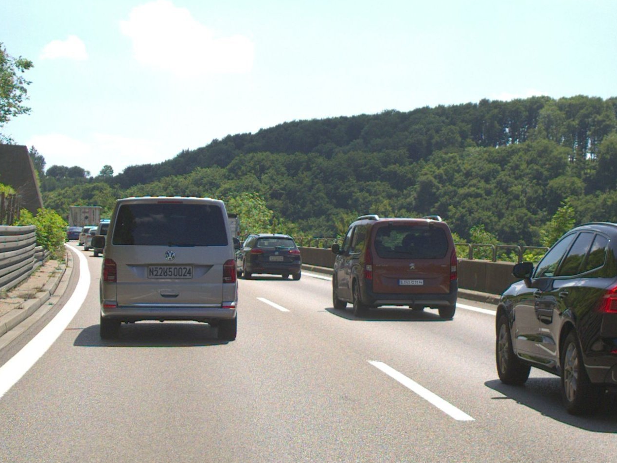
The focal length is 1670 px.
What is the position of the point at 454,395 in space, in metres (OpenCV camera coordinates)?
(1.39, 1.55, 15.91)

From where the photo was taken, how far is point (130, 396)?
1502 cm

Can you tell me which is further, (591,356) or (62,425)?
(591,356)

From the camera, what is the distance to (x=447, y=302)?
28.8m

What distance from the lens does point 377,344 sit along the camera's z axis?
22375mm

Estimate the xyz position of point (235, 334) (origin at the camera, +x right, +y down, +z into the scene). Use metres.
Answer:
(-0.97, 1.35, 22.01)

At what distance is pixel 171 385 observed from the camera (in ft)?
53.9

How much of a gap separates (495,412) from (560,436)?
5.56 feet

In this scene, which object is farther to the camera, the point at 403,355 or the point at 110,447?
the point at 403,355

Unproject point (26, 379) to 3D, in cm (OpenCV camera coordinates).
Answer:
(-282, 147, 1654)

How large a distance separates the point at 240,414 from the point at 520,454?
287 centimetres

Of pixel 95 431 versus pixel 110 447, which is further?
pixel 95 431

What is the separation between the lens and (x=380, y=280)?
2868cm

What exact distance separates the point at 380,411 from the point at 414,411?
1.06 ft

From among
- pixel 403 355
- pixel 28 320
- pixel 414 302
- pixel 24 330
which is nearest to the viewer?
pixel 403 355

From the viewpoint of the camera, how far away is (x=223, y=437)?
12.4 metres

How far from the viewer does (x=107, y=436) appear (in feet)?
40.1

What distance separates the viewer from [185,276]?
2155cm

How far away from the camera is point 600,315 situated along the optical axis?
12937 mm

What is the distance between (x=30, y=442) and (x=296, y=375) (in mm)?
6045

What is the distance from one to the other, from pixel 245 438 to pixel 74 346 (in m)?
9.07

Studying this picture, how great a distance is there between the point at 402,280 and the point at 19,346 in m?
9.47

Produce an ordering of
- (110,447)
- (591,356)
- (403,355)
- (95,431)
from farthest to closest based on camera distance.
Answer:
(403,355)
(591,356)
(95,431)
(110,447)
